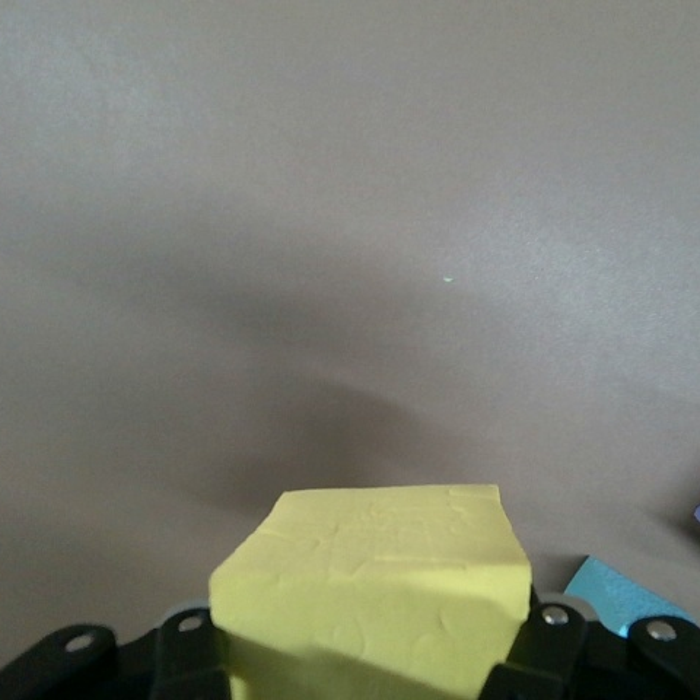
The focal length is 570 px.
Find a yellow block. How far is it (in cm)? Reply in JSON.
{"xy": [365, 594], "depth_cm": 10.8}
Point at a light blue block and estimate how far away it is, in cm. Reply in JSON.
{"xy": [620, 601], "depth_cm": 26.3}
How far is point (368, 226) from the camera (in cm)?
26.2
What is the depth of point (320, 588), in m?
0.108
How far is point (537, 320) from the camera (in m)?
0.264
